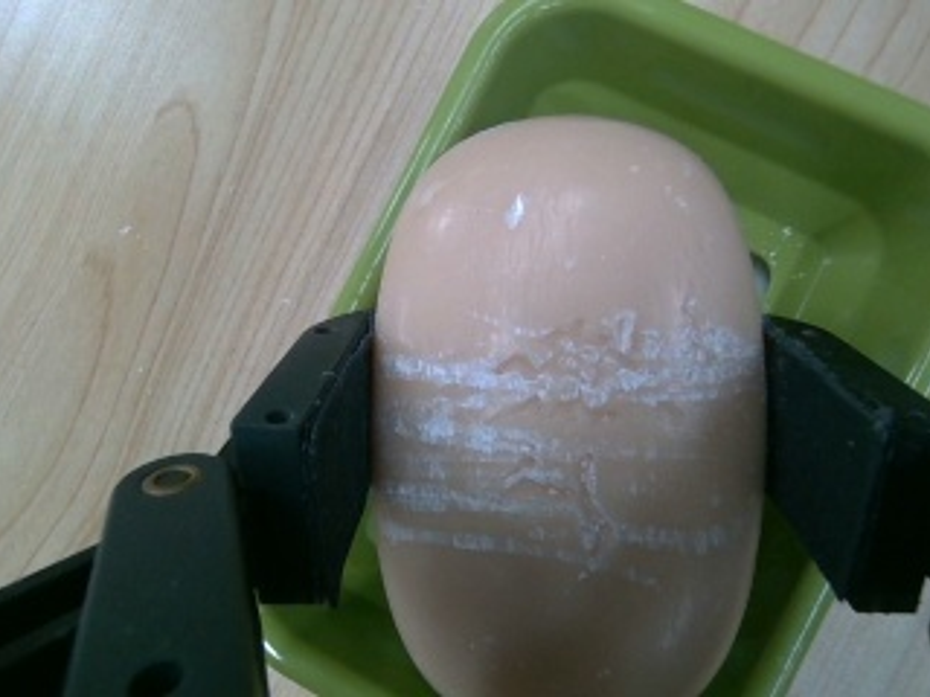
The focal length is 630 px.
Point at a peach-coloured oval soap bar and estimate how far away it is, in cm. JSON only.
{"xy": [571, 405], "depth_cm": 7.4}
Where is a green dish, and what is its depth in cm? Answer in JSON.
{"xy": [861, 181], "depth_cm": 11.6}
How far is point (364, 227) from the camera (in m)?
0.14
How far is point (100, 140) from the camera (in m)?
0.15
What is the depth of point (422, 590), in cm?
8.0
